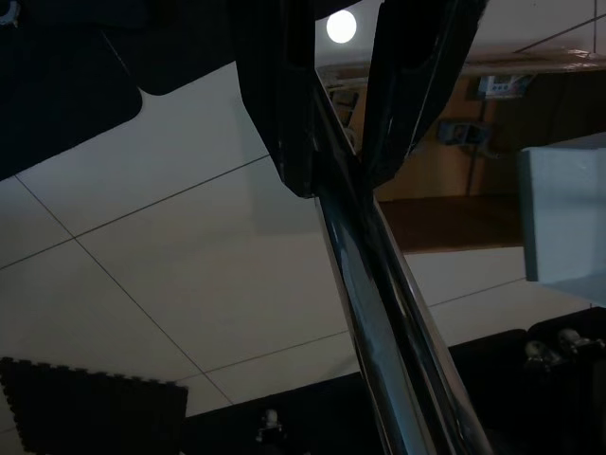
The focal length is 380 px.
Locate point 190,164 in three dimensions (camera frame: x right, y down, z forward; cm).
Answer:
(-20.9, -12.6, 69.0)

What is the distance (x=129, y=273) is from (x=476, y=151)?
0.749m

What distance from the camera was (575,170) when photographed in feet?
1.511

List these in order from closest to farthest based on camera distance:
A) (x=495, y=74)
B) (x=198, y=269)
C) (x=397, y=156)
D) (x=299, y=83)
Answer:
(x=299, y=83) → (x=397, y=156) → (x=495, y=74) → (x=198, y=269)

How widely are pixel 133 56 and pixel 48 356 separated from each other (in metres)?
0.816

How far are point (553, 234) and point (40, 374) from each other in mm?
1221

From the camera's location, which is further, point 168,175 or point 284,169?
point 168,175

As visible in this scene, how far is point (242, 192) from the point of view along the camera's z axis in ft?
2.380

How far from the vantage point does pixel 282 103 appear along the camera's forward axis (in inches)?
2.75

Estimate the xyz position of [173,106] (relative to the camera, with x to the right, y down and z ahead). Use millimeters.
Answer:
(-220, -213, 629)

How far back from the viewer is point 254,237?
30.74 inches

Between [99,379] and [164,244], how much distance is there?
0.512 m

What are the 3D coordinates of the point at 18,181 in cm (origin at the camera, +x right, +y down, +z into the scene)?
(-53.9, -9.7, 69.9)

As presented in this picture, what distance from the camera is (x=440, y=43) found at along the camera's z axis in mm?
63

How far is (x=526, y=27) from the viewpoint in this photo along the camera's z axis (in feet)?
1.877

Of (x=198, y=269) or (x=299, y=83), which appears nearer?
(x=299, y=83)

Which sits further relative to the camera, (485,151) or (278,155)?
(485,151)

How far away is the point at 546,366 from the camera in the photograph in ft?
3.028

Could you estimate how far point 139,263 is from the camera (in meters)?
0.811

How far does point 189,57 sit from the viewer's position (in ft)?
1.931

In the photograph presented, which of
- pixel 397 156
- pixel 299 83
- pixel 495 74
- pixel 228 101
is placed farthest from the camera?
pixel 228 101

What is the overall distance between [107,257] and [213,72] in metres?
0.461

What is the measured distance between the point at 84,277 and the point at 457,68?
0.928 metres
